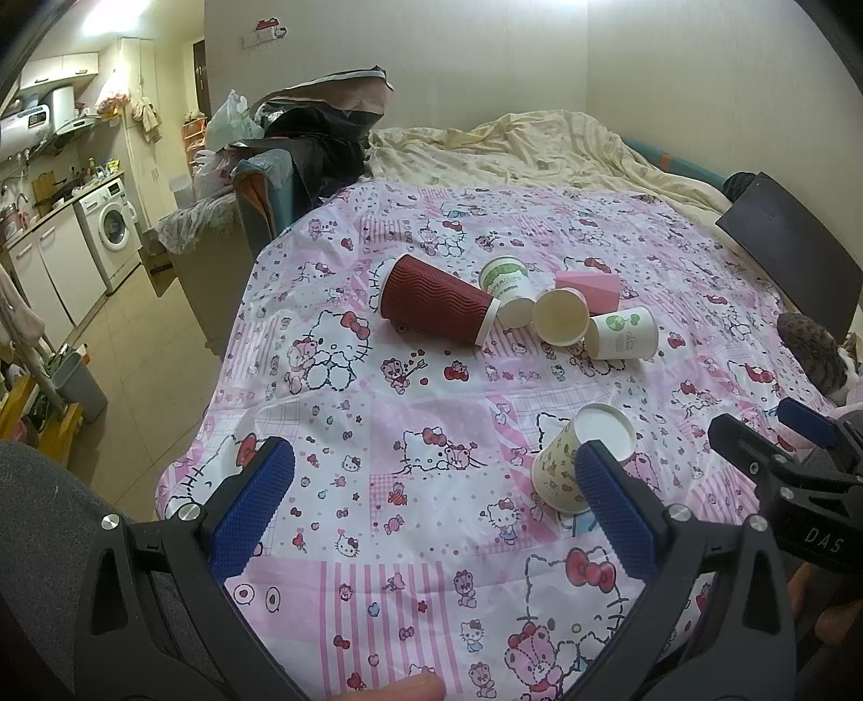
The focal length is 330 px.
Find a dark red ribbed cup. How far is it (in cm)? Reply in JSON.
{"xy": [437, 305], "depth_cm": 36.6}
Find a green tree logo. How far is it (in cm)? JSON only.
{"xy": [615, 321], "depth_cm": 35.1}
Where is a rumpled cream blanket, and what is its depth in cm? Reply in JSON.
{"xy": [540, 146], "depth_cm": 127.7}
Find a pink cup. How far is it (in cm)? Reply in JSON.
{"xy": [588, 286], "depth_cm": 42.4}
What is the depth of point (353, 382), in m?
0.332
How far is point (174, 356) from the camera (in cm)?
111.0
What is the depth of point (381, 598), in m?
0.164
